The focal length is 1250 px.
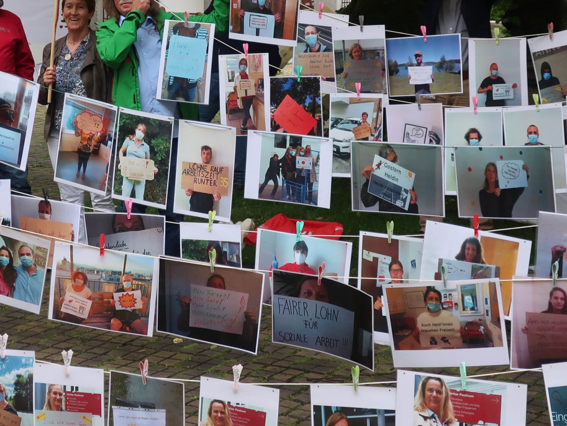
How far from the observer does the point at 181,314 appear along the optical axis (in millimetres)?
5378

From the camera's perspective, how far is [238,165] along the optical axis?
371 inches

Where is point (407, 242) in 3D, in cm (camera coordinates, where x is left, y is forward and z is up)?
(-54, 551, -13)

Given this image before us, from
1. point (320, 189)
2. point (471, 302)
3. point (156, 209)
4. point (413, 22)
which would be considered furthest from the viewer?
point (413, 22)

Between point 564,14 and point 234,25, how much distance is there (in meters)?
5.19

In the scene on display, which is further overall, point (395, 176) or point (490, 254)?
point (395, 176)

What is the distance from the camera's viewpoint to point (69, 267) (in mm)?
5465

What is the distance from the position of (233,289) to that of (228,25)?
334 cm

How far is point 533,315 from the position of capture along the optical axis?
4.90 meters

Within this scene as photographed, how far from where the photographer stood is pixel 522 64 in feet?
26.0

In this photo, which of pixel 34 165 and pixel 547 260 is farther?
pixel 34 165

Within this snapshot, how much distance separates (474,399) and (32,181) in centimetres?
878

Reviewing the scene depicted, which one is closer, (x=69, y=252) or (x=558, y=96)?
(x=69, y=252)

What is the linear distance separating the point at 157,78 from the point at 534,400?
2.86 m

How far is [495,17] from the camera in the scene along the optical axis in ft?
43.7

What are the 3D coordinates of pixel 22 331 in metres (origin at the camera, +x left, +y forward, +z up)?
(1.61, 7.76, -0.73)

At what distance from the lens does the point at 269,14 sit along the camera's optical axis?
26.9 feet

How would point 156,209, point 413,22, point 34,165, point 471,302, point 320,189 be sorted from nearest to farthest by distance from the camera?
point 471,302, point 320,189, point 156,209, point 413,22, point 34,165

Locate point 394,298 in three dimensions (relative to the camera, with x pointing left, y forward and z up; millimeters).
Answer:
(-427, 4852, -329)

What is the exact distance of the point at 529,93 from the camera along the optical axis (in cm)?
879

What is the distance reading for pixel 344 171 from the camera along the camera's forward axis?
740 centimetres

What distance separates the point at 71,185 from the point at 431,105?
6.85 ft

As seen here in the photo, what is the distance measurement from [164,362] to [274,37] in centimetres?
239
